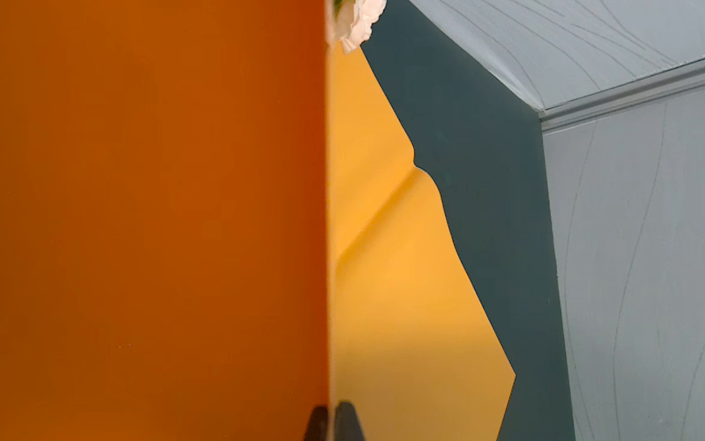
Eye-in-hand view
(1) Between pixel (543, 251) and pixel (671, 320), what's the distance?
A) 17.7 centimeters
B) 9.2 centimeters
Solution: A)
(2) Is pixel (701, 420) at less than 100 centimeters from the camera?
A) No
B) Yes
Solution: B)
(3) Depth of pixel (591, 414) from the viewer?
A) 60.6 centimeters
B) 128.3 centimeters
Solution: A)
